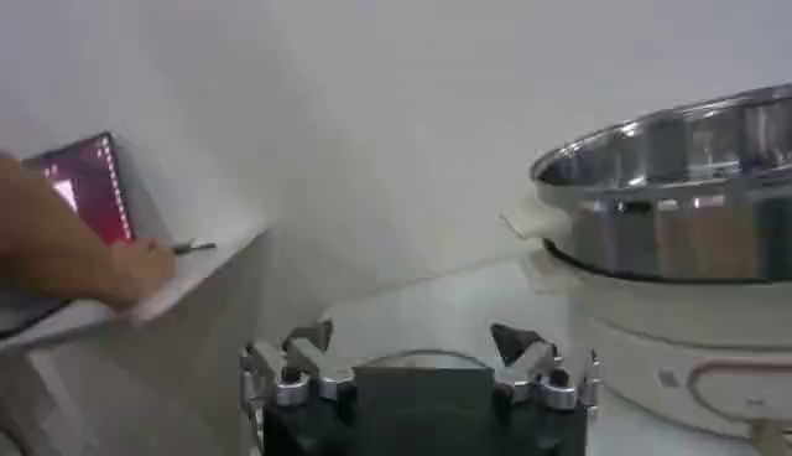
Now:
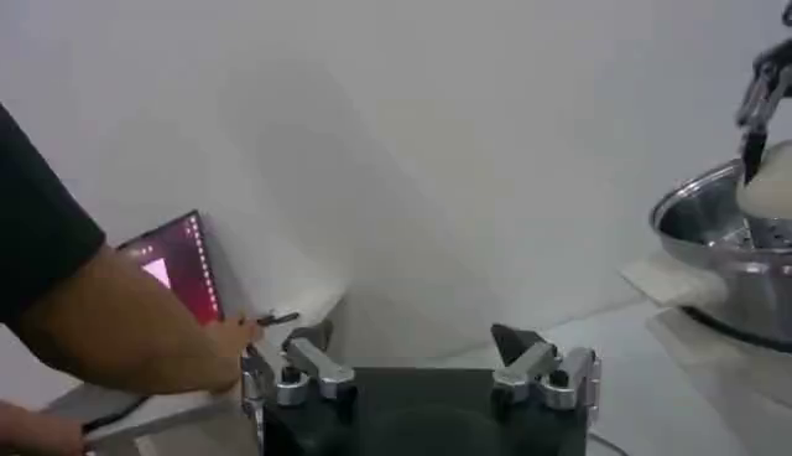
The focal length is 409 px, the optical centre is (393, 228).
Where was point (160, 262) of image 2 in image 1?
[66, 183]
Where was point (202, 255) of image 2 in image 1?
[113, 177]
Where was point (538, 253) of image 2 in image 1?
[451, 204]
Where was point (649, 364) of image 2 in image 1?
[528, 304]
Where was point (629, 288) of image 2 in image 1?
[526, 241]
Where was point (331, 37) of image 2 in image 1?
out of view
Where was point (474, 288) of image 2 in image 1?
[390, 232]
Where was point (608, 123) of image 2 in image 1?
[523, 86]
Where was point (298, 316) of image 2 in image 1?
[215, 247]
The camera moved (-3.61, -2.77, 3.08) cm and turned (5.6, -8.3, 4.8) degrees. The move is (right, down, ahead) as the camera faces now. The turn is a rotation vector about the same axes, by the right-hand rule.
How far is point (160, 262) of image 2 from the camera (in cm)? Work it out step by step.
Same point in image 1: (66, 183)
Lens distortion: small
Without the rotation = (66, 183) rotated by (-5.6, 8.3, -4.8) degrees = (154, 248)
Parallax in y = 248 − 262 = -14 px
Pixels from centre = 248 − 228 = 20 px
Depth = (focal length × move down − pixels from centre × move ahead) ÷ parallax = (409 × (-2.77) − 20 × 3.08) ÷ (-14) = (-1132.93 − 61.6) ÷ (-14) = -1194.53 ÷ (-14) = 85.3 cm
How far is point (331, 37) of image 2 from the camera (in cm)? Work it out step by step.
Same point in image 1: out of view, so can't triangulate
Estimated depth ≈ 66.8 cm
